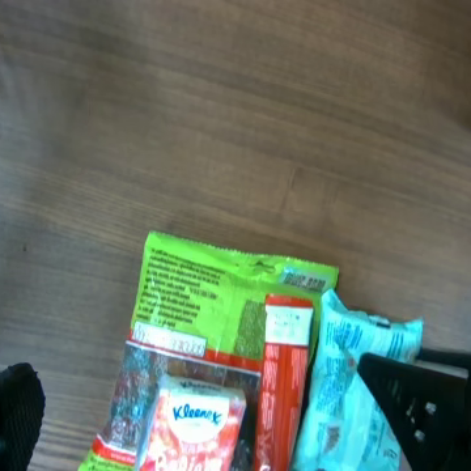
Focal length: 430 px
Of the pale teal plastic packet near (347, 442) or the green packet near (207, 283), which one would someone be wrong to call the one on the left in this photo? the pale teal plastic packet
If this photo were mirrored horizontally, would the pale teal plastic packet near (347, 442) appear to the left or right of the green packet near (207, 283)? left
